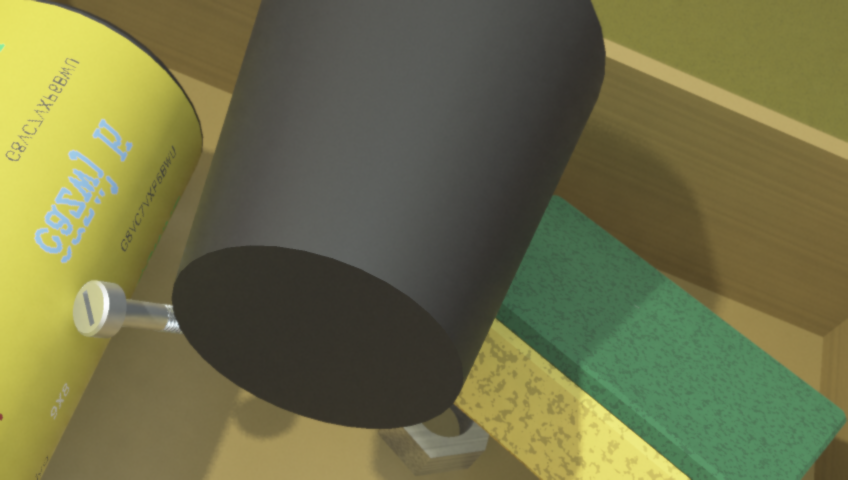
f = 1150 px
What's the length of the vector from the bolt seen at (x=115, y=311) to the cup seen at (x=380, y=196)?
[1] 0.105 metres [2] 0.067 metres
2
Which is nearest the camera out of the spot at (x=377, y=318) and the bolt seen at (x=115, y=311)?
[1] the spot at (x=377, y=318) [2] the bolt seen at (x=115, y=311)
1
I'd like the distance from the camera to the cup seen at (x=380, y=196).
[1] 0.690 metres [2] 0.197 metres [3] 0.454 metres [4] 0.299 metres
2
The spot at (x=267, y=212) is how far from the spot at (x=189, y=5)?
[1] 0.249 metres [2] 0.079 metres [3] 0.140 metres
3
